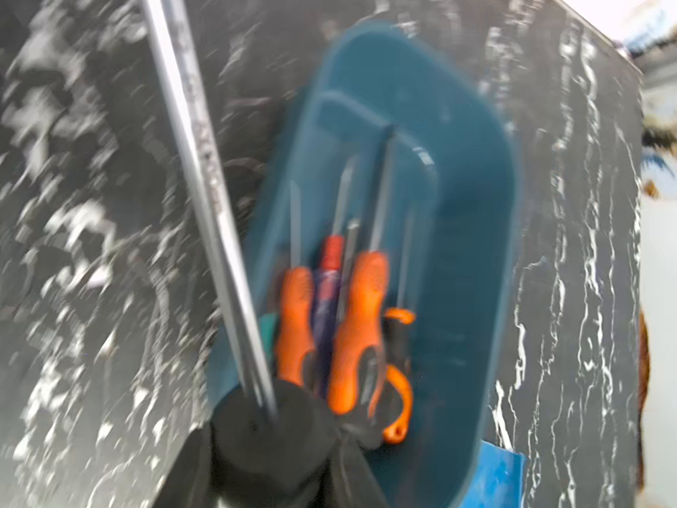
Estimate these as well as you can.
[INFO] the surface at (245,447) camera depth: 3.3 in.
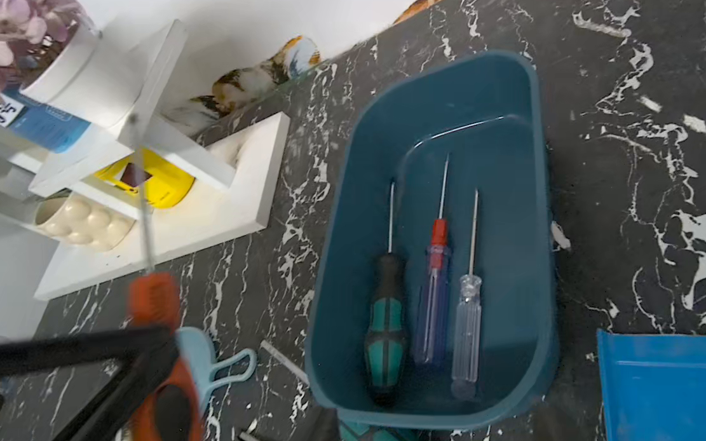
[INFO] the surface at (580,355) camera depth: 9.7 in.
